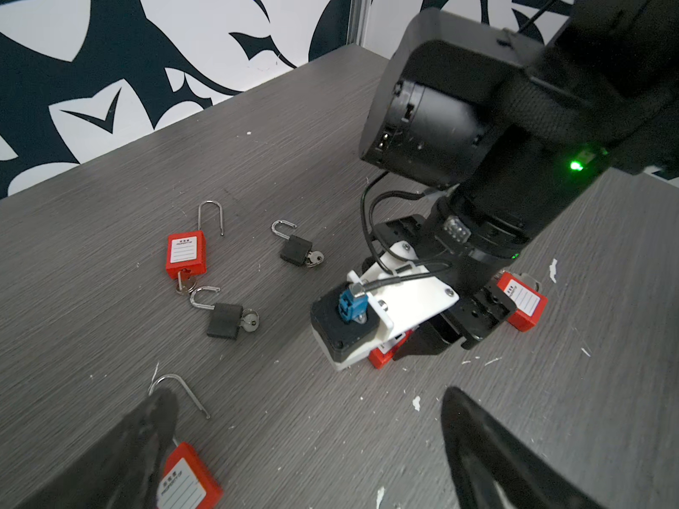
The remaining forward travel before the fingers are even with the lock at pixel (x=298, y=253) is 0.230 metres.
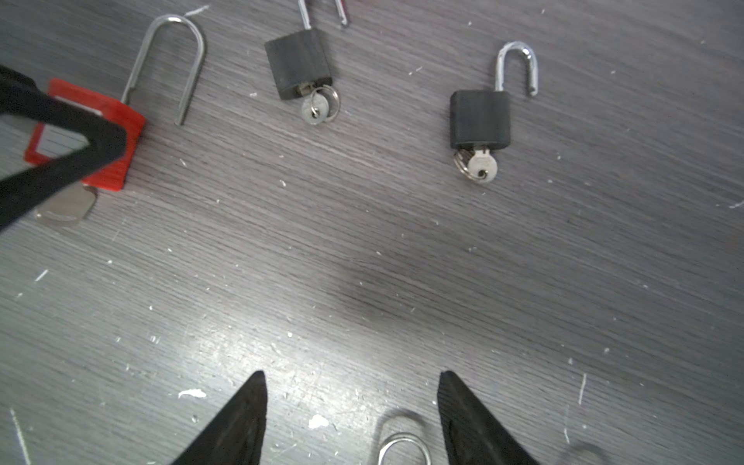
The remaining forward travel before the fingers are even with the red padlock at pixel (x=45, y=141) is 0.101 metres.
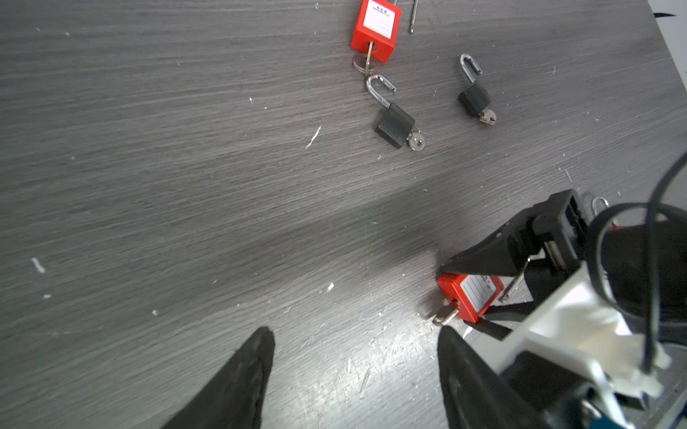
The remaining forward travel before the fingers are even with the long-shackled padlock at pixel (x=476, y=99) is 0.210 metres.
